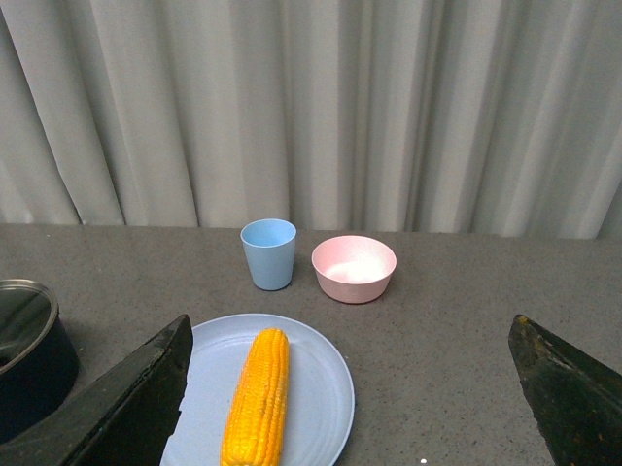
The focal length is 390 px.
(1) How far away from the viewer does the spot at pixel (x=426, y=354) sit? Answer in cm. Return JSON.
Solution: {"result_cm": 45.1}
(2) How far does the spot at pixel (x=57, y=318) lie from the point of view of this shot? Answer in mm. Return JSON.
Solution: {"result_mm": 401}
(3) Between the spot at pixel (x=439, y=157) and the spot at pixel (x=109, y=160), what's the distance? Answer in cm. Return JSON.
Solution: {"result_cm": 58.3}
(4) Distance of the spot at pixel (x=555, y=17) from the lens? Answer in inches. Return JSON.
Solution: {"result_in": 21.2}
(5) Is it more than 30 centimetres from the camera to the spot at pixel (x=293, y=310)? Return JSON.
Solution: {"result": true}
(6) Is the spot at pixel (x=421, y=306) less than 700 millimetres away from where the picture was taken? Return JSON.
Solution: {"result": true}
